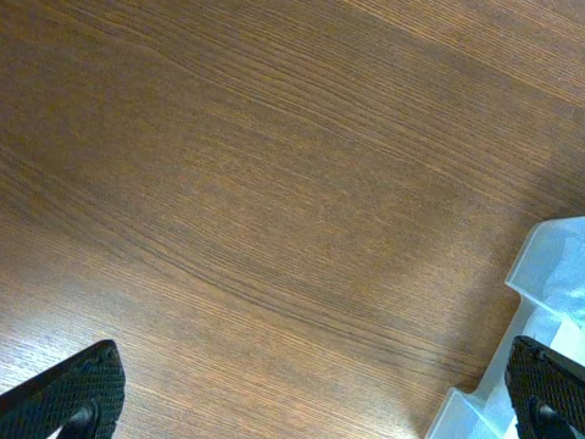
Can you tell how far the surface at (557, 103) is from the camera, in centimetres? 33.4
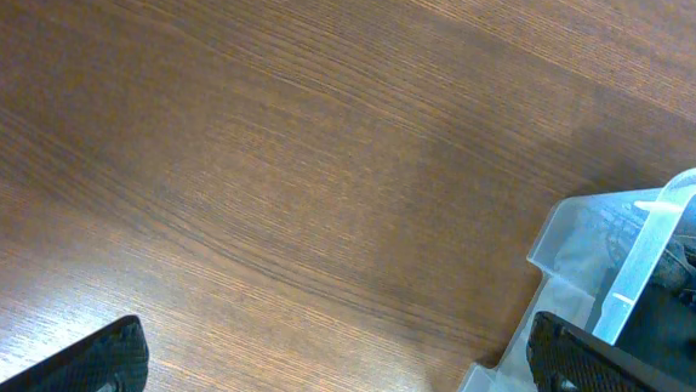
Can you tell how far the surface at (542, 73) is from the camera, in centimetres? 35.1
